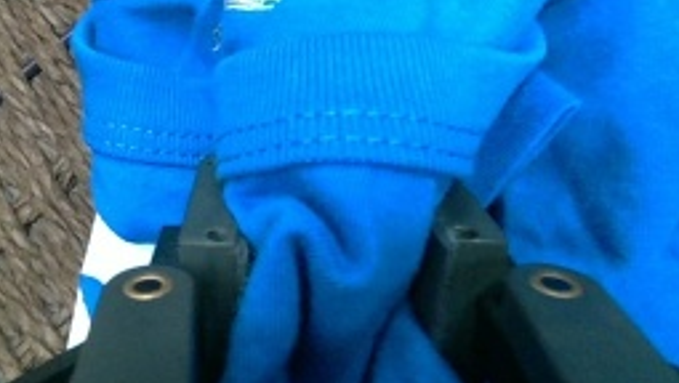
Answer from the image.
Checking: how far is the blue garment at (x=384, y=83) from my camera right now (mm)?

81

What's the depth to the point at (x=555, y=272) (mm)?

80

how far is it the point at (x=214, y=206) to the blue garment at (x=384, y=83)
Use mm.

30

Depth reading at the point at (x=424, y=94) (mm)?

81

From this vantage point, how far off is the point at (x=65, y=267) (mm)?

122

